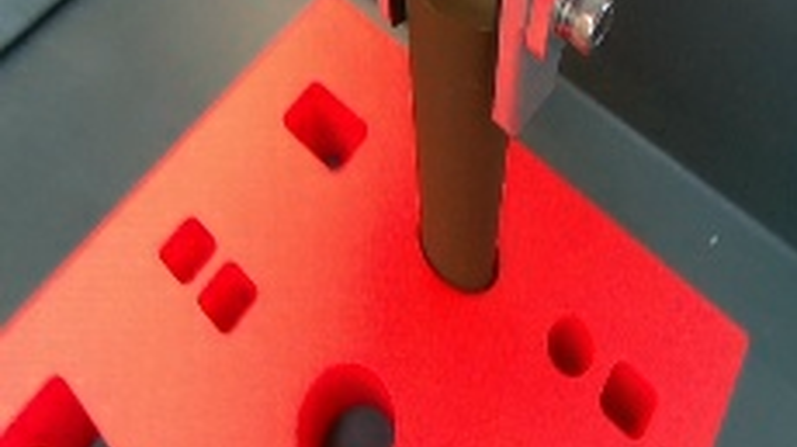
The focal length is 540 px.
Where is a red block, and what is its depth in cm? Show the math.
Location: (573, 407)
Endpoints: (36, 296), (698, 296)
Size in pixels = 698 − 36 = 662 px
Actual size ≈ 26.3 cm
Distance from the camera = focal length × actual size ÷ size in pixels = 540 × 26.3 ÷ 662 = 21.5 cm
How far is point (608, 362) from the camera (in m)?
0.207
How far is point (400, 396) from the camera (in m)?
0.199
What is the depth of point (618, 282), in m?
0.221
